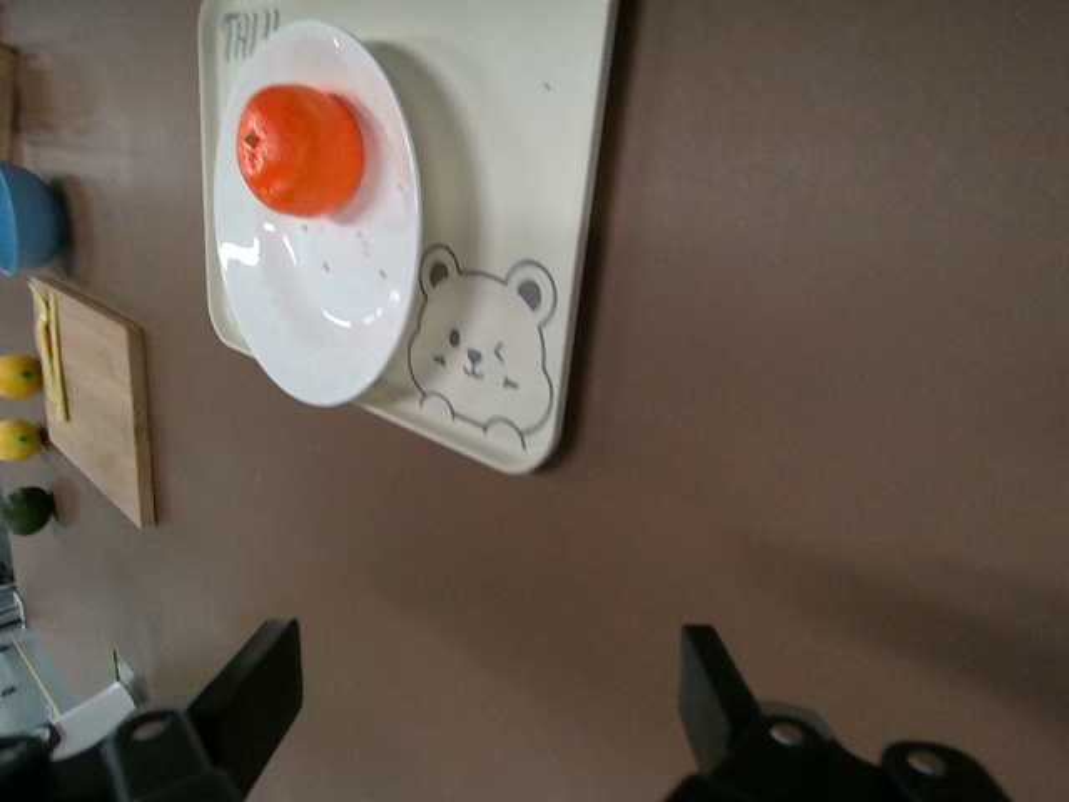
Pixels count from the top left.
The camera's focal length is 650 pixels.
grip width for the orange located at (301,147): 7.1 centimetres
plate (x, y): (326,326)
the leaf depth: can't see any leaf
